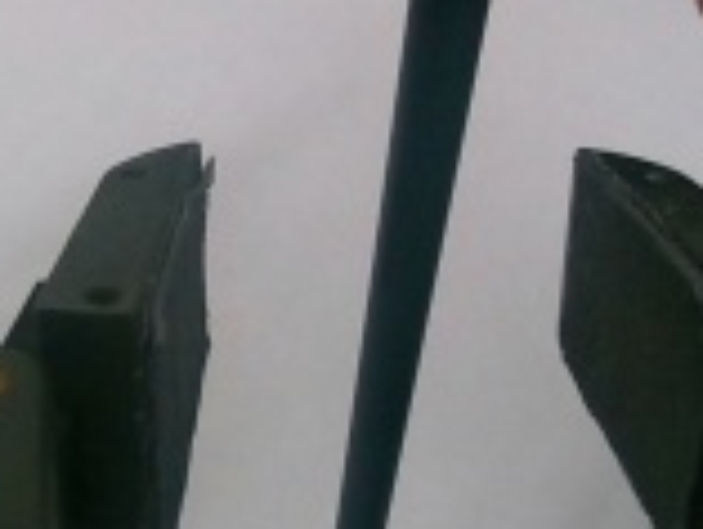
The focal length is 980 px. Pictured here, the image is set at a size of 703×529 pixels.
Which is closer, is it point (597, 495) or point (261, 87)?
point (597, 495)

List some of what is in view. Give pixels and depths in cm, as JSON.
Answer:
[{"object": "thin black handle", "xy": [414, 284], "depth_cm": 9.4}]

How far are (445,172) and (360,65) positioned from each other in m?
0.283

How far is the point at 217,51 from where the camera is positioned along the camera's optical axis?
35.2cm

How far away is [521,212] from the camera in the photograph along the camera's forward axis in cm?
31.4

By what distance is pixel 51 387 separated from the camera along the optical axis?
0.241 ft

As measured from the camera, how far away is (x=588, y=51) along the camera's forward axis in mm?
403

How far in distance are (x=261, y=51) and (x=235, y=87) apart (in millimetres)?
27

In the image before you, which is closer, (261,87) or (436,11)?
(436,11)

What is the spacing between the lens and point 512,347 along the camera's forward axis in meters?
0.268

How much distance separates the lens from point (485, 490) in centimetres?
23.1

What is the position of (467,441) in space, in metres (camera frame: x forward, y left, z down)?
(0.241, -0.028, 0.043)

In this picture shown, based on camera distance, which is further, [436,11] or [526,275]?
[526,275]

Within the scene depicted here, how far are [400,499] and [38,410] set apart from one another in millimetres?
165

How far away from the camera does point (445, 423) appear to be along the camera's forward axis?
0.243 m

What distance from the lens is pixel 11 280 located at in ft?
0.820

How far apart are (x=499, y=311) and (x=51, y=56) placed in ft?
0.584

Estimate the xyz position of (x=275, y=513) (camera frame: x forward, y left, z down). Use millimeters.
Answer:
(215, 17, 54)
